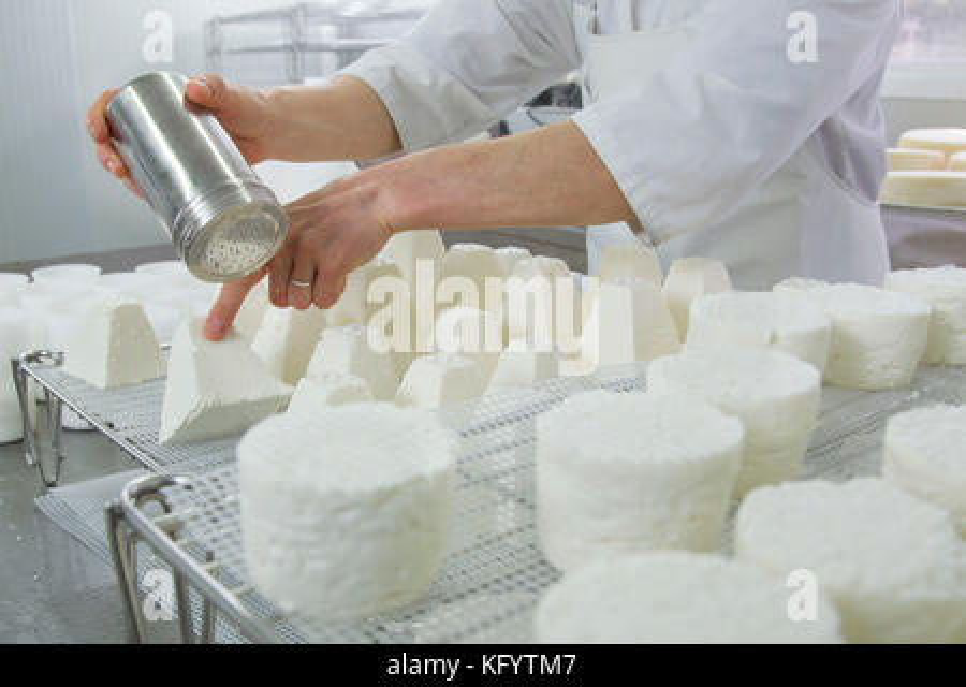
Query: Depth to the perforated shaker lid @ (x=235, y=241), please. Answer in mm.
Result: approximately 787 millimetres
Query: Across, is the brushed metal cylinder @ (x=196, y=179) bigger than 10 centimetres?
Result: nope
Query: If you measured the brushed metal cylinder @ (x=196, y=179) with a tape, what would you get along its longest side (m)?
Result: approximately 0.125 metres
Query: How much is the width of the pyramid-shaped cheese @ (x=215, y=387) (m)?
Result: approximately 0.073 metres
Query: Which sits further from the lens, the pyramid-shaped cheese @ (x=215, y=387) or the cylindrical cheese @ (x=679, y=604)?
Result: the pyramid-shaped cheese
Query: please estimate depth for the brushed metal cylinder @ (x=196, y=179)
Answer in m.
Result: approximately 0.770 metres
